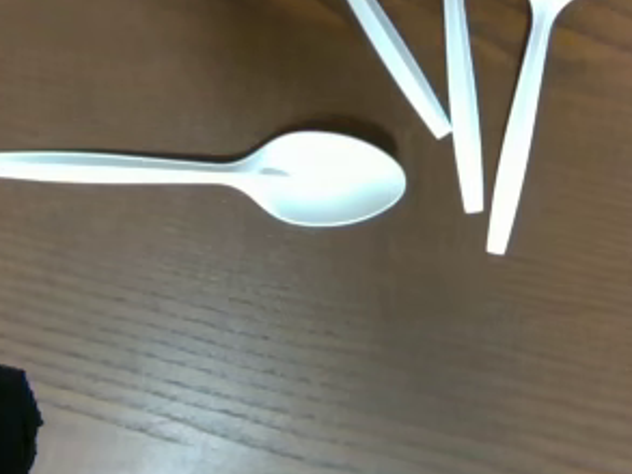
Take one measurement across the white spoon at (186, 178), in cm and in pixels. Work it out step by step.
Actual size ≈ 15.1 cm
Edges: (24, 178), (404, 178)
Size in pixels = 404 - 24 = 380 px
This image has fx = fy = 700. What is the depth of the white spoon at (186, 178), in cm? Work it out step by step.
Depth = focal length * actual size / size in pixels = 700 * 15.1 / 380 = 27.8 cm
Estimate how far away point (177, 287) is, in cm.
28.3
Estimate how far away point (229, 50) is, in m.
0.287
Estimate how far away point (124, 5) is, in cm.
28.3
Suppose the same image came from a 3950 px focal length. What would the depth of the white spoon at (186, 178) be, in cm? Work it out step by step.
Depth = focal length * actual size / size in pixels = 3950 * 15.1 / 380 = 157.0 cm
